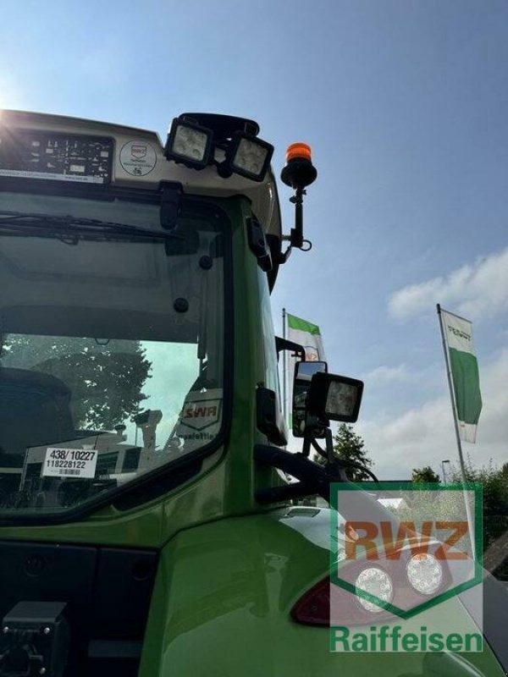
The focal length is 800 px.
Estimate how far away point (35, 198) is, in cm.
380.5
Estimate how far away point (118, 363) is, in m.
3.673
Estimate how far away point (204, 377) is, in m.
3.610
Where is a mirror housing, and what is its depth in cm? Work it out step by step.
Pixel: (303, 393)
Edge pixels: (295, 437), (310, 361)
Span in the image = sqrt((310 - 295)**2 + (437 - 361)**2) = 77 px
Actual span ~ 40.3 cm
Depth = focal length * actual span / span in the image = 800 * 40.3 / 77 = 418.7 cm
